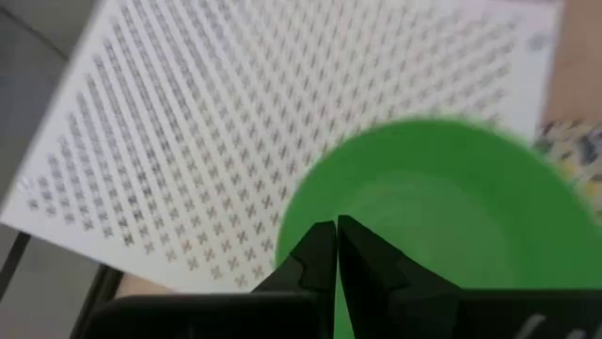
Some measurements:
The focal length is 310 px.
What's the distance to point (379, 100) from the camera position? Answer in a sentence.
It's 18.4 cm away.
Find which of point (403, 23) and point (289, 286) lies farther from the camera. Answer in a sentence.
Point (403, 23) is farther.
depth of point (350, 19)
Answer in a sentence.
The depth is 20.1 cm.
